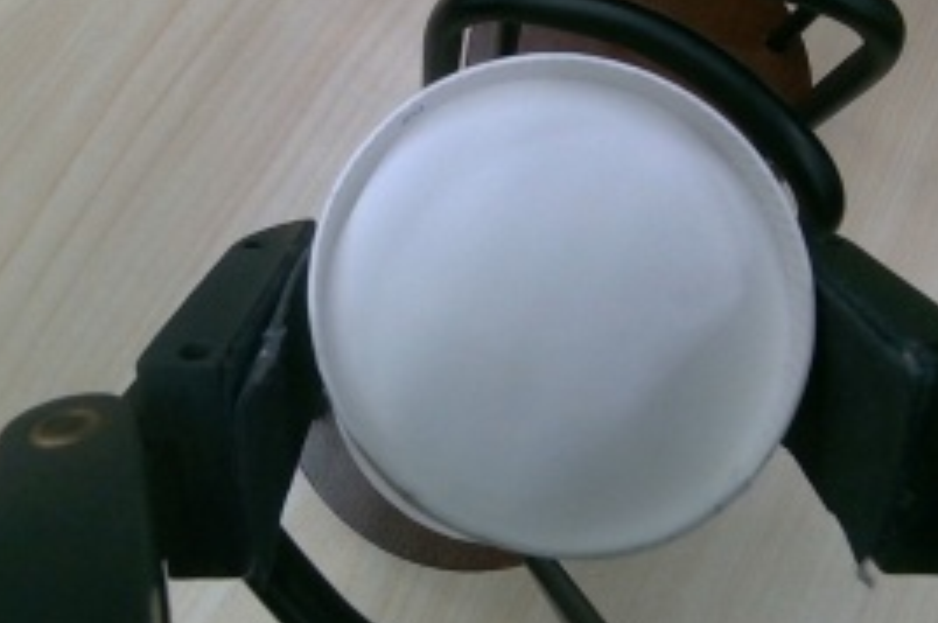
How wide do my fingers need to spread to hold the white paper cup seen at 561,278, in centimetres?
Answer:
Approx. 5.0 centimetres
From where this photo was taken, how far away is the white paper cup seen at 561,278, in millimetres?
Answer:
Approx. 76 millimetres
